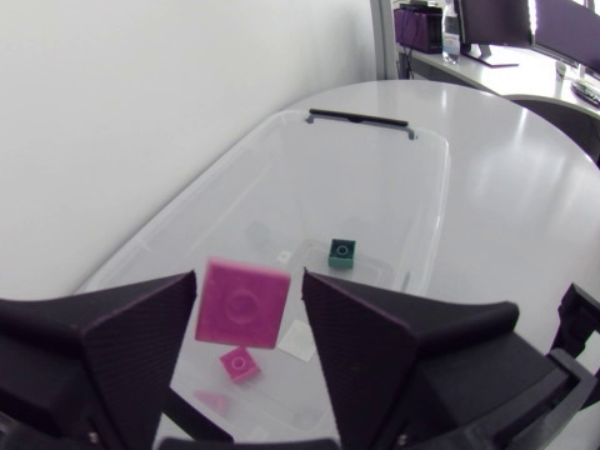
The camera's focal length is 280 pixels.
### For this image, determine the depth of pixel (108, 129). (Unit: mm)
about 352 mm

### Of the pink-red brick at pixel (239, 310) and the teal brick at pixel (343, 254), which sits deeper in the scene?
the teal brick

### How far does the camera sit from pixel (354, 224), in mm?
about 357 mm

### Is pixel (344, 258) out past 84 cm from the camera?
no

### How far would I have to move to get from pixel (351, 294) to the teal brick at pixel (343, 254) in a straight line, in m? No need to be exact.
about 0.28 m

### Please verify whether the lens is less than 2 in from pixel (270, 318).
no

